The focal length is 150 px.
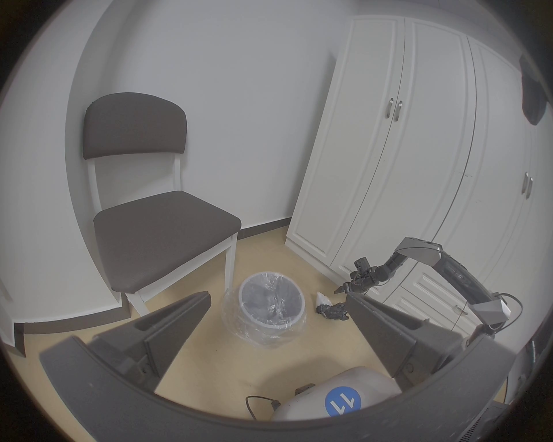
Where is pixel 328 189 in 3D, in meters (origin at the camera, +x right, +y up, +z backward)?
(0.303, 0.188, -0.841)

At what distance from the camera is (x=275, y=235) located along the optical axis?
1.289 metres

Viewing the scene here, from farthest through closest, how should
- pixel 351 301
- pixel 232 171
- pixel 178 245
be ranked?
pixel 232 171, pixel 178 245, pixel 351 301

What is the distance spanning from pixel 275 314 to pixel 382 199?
2.353ft

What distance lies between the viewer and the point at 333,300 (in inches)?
31.20

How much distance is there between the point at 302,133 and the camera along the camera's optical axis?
1028mm

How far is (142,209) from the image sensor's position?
372mm

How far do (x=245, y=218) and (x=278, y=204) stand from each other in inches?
13.27

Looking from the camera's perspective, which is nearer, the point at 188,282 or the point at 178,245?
the point at 178,245

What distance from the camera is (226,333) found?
0.505 metres

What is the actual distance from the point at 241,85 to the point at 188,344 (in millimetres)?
1163

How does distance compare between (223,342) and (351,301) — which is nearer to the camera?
(351,301)

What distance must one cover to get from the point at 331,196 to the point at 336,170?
0.515ft

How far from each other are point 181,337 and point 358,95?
102.6 centimetres

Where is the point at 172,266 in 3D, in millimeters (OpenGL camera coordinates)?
(-215, -93, -260)

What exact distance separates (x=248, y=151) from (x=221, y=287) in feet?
2.491

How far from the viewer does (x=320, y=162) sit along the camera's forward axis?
2.756 ft

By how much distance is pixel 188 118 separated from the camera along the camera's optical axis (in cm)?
49.9

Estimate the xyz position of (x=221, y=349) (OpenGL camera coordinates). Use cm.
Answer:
(-21.5, -49.5, -44.1)

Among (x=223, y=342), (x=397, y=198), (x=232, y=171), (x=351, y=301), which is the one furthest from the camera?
(x=232, y=171)

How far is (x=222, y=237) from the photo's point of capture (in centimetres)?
39.6

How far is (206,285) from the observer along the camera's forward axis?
68.1 cm

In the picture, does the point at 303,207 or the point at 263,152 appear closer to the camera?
the point at 263,152
